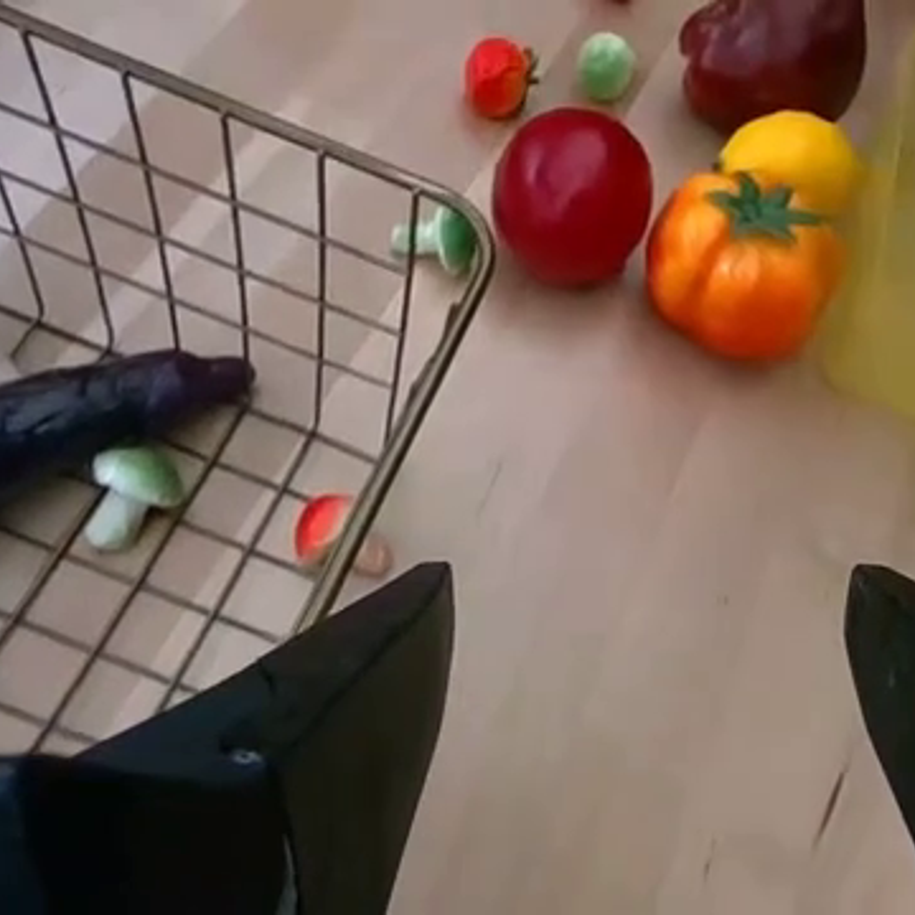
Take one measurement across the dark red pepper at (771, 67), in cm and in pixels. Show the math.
True span ≈ 8.5 cm
Edges: (684, 67), (862, 67)
Apparent span = 862 - 684 = 178 px
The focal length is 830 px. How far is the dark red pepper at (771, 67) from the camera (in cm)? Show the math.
Distance from the camera = focal length × true span / apparent span = 830 × 8.5 / 178 = 39.6 cm
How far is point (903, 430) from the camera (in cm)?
37.2
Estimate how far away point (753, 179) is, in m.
0.335
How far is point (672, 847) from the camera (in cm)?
28.7
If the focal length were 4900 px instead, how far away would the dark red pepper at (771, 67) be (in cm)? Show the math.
Distance from the camera = focal length × true span / apparent span = 4900 × 8.5 / 178 = 234.0 cm
